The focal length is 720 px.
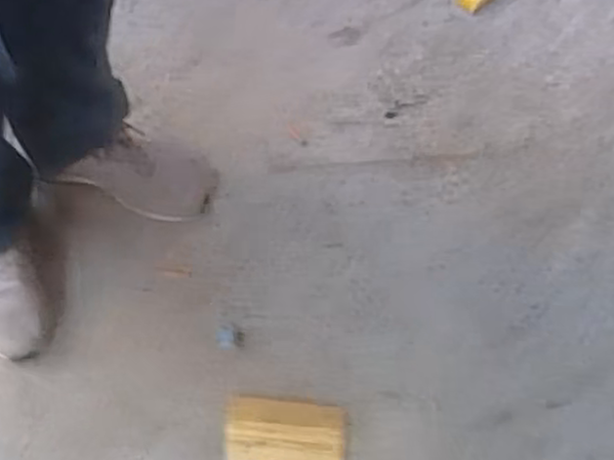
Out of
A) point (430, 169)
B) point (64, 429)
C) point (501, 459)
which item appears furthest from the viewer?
point (430, 169)

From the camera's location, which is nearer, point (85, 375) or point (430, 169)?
point (85, 375)

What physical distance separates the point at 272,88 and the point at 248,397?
1.599ft

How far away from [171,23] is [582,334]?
76.4cm

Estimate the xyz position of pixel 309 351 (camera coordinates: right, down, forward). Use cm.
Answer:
(0.0, 15.7, 92.8)

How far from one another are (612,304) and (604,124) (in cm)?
29.2

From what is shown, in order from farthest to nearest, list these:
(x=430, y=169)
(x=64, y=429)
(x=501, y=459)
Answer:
(x=430, y=169), (x=501, y=459), (x=64, y=429)

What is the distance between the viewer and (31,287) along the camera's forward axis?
853 millimetres

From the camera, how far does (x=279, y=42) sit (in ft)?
3.896

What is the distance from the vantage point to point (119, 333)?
89.1 centimetres

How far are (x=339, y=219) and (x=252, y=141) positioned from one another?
17.4 centimetres

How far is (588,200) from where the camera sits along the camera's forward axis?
1112mm

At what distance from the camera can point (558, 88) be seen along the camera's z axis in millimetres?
1191

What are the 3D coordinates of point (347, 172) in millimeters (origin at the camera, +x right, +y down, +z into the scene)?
(48, -78, 1068)

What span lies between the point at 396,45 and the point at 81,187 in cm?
52.8

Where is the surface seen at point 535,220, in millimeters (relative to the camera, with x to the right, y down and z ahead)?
(299, -5, 1080)

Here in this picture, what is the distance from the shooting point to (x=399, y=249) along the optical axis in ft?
3.345

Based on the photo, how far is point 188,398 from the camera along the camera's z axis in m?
0.872

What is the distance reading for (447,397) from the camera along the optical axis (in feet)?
3.064

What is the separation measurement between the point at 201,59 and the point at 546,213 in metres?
0.551

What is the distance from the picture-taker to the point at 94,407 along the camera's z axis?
0.840 m
